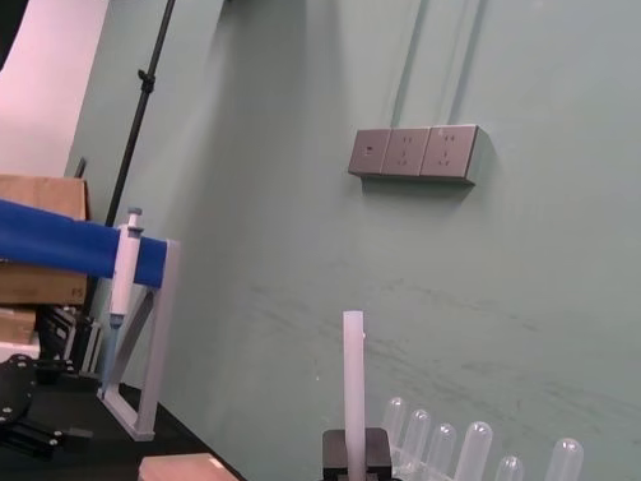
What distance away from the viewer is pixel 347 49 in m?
1.121

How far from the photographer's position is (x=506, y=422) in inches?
27.02

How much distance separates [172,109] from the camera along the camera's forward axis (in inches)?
67.45

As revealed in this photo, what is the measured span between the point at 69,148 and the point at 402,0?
6.758 ft

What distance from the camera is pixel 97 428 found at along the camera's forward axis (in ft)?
2.204

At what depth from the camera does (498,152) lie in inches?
31.26

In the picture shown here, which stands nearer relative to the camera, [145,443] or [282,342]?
[145,443]

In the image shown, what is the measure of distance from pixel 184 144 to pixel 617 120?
125.1cm

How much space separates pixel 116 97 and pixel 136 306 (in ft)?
5.671

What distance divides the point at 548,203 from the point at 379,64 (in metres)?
0.487

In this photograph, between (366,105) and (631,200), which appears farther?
(366,105)

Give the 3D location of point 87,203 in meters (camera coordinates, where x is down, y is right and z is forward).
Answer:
(-0.134, -0.852, 1.840)

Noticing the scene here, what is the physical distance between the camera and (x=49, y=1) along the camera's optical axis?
2402 mm

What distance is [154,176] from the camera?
170.6cm

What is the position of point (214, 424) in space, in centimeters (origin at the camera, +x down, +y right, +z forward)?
(43.7, -25.2, 117.1)

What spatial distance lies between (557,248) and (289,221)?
0.594 meters

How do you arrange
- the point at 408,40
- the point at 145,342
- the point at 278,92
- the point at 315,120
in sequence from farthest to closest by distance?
the point at 145,342 → the point at 278,92 → the point at 315,120 → the point at 408,40

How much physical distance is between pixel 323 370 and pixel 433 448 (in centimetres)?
66.7

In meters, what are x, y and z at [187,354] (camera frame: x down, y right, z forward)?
(0.302, -0.352, 1.321)

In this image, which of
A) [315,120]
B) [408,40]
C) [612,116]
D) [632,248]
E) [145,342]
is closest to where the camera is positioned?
[632,248]

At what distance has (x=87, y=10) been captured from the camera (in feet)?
8.212

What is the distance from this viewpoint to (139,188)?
1785 millimetres

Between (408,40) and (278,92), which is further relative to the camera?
(278,92)
